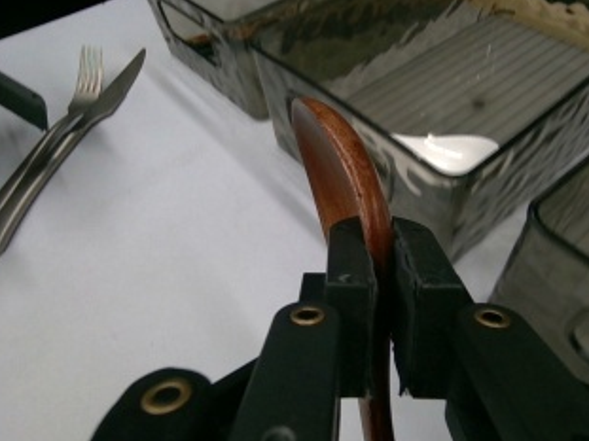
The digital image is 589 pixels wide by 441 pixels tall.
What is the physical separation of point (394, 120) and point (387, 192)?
0.11 metres

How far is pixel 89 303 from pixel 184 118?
0.513ft

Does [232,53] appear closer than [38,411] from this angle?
No

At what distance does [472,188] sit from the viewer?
161 mm

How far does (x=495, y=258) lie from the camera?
208mm

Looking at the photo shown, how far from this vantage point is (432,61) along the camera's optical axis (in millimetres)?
322

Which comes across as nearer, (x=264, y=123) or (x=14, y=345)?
(x=14, y=345)

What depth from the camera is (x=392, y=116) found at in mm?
288

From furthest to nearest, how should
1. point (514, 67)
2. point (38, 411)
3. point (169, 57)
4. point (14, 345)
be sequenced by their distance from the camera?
point (169, 57), point (514, 67), point (14, 345), point (38, 411)

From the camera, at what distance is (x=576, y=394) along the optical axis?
48mm

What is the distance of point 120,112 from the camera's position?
0.35 m

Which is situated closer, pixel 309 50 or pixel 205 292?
pixel 205 292

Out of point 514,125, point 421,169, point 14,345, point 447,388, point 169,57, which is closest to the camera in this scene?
point 447,388

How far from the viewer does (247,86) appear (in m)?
0.29

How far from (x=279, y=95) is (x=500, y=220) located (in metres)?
0.14

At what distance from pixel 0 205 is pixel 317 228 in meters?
0.22

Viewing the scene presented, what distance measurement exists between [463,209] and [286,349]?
0.14 metres

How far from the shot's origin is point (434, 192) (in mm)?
165

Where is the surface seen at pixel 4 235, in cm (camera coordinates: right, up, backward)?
(-18.1, -0.9, -27.7)

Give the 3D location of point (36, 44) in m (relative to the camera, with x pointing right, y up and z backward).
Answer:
(-0.258, 0.178, -0.440)

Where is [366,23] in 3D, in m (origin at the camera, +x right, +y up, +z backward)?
(0.050, 0.137, -0.281)

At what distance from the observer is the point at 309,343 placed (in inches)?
2.43

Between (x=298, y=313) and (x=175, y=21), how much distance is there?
32.8cm
